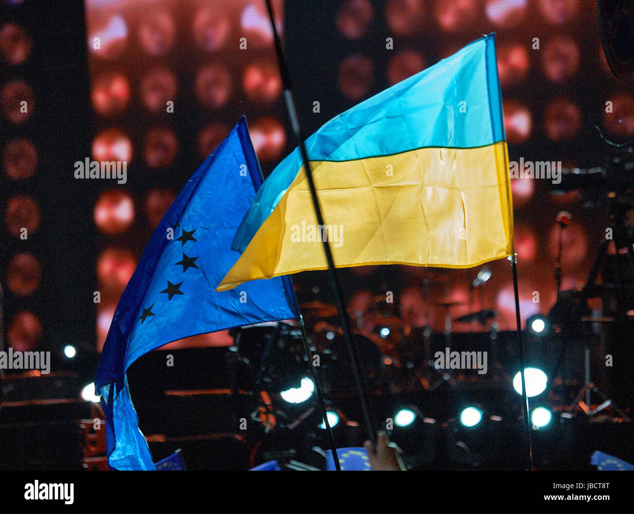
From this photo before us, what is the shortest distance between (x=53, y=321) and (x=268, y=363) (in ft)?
21.1

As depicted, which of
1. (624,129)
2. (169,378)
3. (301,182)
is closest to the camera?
(301,182)

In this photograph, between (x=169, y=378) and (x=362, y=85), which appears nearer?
(x=169, y=378)

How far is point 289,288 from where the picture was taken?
6.25 m

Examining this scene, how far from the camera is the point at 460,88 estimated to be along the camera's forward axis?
5516 mm

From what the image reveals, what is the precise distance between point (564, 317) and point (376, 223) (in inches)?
212

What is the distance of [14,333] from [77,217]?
72.2 inches

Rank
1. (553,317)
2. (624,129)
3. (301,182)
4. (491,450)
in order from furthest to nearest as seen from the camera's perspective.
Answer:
(624,129), (553,317), (491,450), (301,182)

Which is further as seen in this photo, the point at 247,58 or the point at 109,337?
the point at 247,58

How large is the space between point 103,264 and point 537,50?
22.3 ft

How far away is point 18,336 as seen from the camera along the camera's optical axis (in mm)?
16219

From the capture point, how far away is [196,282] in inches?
247

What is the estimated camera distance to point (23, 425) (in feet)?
35.2

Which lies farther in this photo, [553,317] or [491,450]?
[553,317]

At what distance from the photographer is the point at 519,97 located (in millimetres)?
16531

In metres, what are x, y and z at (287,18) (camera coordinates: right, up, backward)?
(-0.41, 3.29, -16.05)

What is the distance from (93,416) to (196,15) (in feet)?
23.8

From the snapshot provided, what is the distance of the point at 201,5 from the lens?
16.7 meters

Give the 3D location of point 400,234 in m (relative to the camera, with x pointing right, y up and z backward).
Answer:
(0.39, 0.11, -5.48)

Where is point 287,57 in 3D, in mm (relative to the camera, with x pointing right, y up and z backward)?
(-416, 2763, -16172)

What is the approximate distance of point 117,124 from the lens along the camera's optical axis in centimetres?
1662

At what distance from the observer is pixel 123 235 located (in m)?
16.6

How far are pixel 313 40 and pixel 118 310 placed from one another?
35.5 ft
